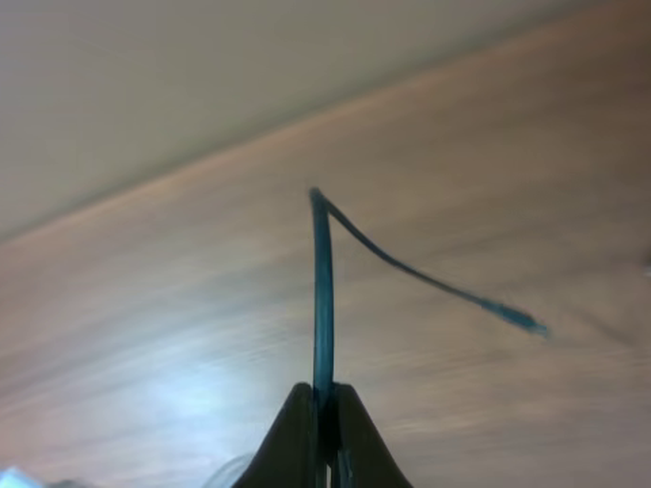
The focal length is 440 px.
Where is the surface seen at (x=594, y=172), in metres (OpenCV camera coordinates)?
(0.248, -0.066, 0.403)

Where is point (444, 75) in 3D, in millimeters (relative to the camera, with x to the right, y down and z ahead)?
(138, -196, 510)

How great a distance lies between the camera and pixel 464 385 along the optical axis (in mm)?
372

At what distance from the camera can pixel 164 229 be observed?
0.575m

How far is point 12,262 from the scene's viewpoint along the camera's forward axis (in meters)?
0.667

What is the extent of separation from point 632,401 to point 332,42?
436 millimetres

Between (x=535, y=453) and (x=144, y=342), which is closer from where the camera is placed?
(x=535, y=453)

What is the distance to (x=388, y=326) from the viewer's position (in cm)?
41.7

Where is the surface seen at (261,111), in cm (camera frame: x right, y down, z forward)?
(-8.2, -16.8, 55.9)

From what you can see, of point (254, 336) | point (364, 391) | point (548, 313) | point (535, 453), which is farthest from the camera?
point (254, 336)

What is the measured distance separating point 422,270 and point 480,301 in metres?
0.061

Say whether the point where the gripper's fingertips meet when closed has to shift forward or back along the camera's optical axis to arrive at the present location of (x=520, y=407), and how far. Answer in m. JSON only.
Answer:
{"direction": "forward", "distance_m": 0.256}

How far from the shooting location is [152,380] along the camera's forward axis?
1.605 feet

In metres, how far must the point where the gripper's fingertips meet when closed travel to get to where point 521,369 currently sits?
0.319

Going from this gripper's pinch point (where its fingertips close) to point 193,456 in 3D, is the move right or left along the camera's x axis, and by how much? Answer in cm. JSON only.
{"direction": "left", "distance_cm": 13.1}

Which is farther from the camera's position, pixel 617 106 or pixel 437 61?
pixel 437 61

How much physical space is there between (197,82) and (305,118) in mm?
138

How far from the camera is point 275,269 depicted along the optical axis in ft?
1.602

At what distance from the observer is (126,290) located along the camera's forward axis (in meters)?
0.557

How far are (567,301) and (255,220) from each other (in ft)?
1.104

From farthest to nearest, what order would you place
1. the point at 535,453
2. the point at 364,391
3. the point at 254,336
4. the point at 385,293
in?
the point at 254,336 > the point at 385,293 > the point at 364,391 > the point at 535,453

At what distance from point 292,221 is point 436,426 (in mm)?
261

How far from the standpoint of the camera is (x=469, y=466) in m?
0.347

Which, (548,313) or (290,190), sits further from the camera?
(290,190)

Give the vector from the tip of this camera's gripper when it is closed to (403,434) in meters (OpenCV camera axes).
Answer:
(0.067, 0.128, 0.279)

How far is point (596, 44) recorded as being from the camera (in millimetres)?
454

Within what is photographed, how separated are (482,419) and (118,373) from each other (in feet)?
1.307
